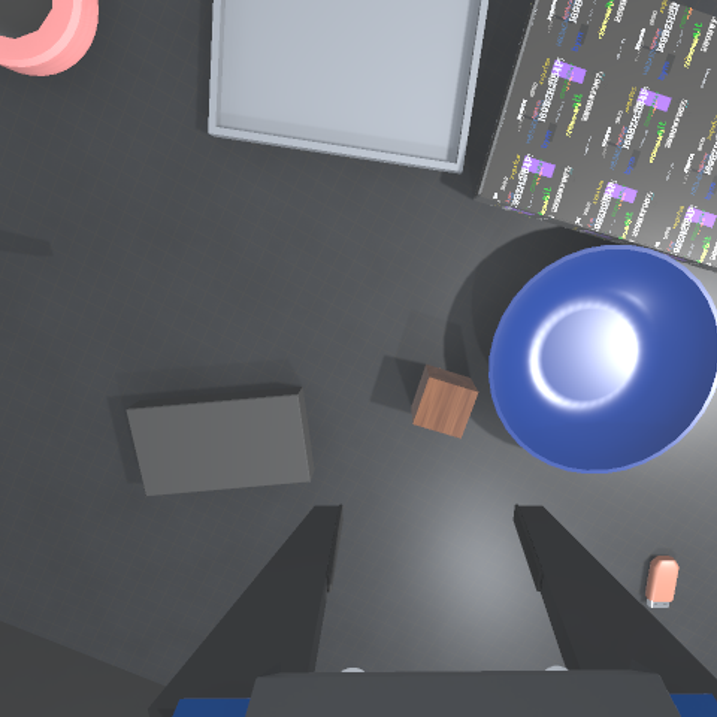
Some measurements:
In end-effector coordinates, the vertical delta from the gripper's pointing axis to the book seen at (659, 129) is 0.13 meters up.
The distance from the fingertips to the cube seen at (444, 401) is 0.20 meters.
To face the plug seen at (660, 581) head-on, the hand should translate 0.21 meters to the right and 0.23 meters down.
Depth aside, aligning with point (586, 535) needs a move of 0.15 meters to the right and 0.19 meters down.
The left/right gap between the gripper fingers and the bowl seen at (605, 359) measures 0.15 meters to the right.
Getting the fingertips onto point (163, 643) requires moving 0.22 meters to the left, 0.29 meters down and 0.20 meters forward.
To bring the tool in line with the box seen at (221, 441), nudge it left.
